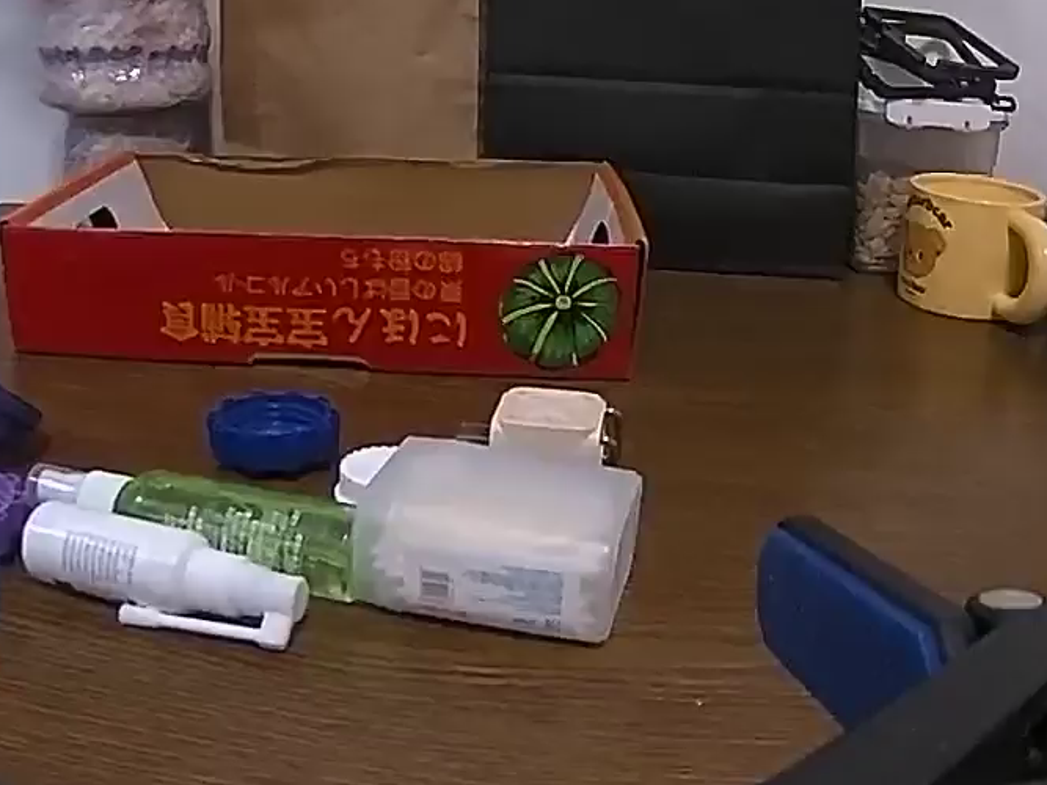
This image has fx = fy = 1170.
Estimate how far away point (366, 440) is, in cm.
50.5
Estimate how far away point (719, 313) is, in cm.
68.0
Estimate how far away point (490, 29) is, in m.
0.779
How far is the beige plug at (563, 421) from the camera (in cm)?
45.6
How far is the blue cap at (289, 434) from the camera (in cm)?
47.0
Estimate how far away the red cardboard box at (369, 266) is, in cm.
59.5
